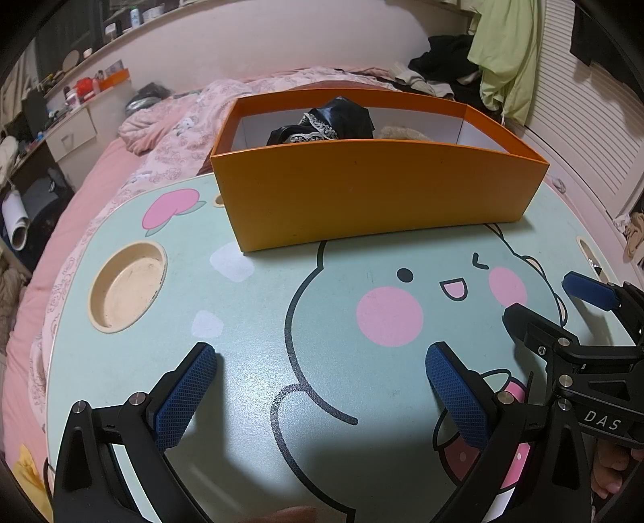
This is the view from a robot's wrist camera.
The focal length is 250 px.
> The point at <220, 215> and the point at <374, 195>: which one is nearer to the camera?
point at <374, 195>
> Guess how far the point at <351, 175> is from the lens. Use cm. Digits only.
11.2
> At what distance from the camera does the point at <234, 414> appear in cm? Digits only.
9.4
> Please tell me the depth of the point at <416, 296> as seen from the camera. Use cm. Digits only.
12.9
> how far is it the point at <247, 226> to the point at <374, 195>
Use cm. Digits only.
7.0
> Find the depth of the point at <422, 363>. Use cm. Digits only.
10.7
